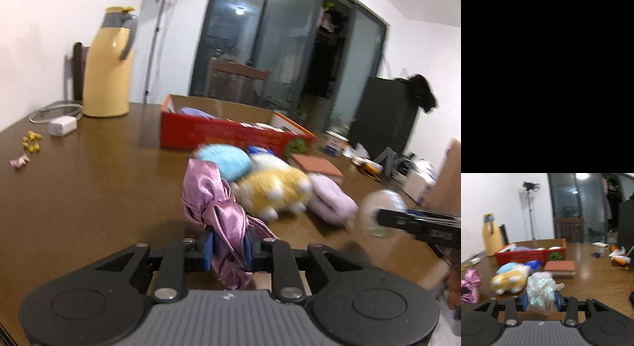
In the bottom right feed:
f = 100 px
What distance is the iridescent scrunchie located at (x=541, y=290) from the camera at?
It's 128 mm away.

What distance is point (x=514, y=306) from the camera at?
It's 73 mm away.

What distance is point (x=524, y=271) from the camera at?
It's 291 mm away.

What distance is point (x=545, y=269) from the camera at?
It's 322 mm away.

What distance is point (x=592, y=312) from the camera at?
It's 63 mm away.

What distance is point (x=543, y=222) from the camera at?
It's 1987 mm away.

